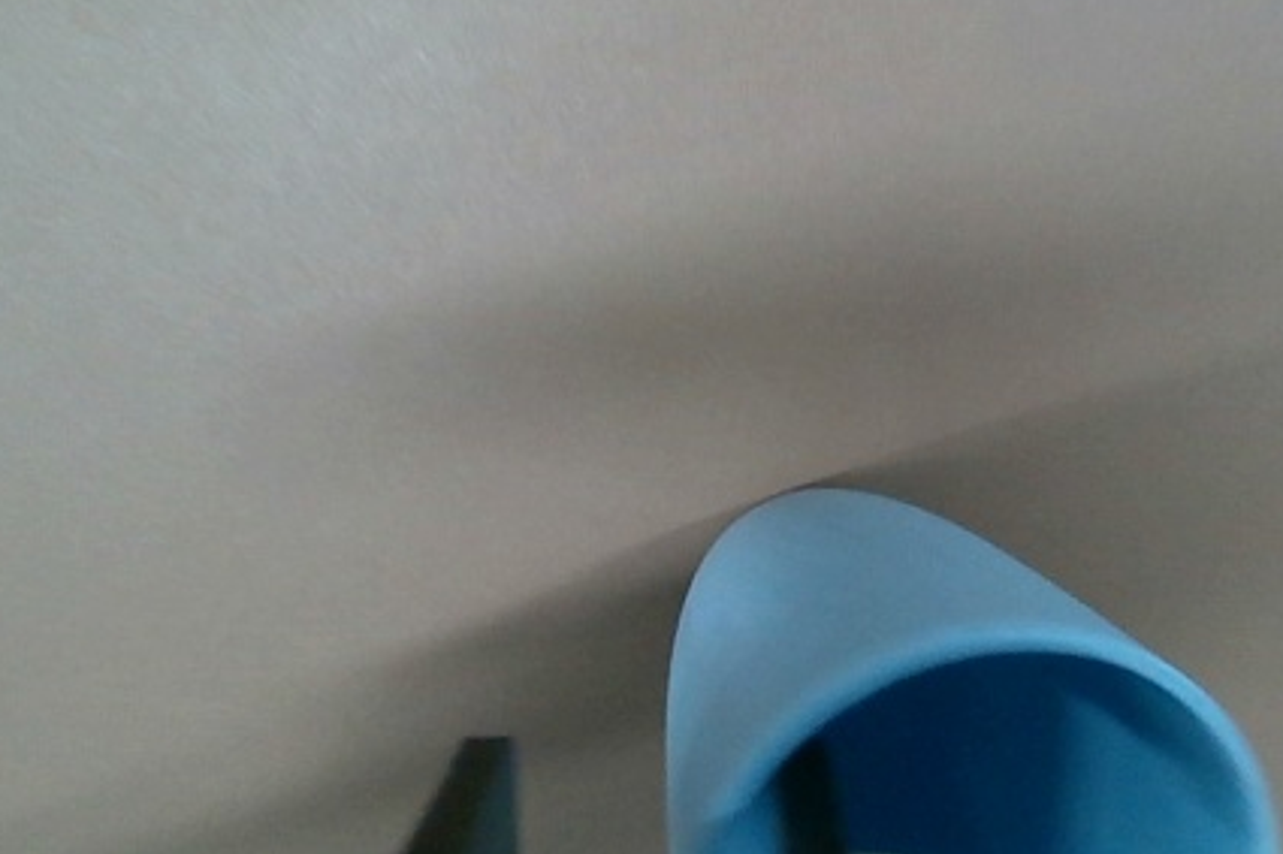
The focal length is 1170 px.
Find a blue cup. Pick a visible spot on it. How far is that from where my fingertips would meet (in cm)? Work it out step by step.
Where the fingertips would meet: at (639, 805), depth: about 16.4 cm
Blue cup: at (1021, 758), depth: about 20.4 cm
Ahead = object depth - fingertip depth = 20.4 - 16.4 = 4.0 cm
Right of the fingertips: about 6.4 cm
Down from the fingertips: about 0.7 cm
Total distance = sqrt(ahead^2 + right^2 + down^2) = sqrt(4.0^2 + 6.4^2 + 0.7^2) = 7.6 cm
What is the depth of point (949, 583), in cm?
17.3
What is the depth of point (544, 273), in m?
0.218
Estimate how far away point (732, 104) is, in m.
0.216
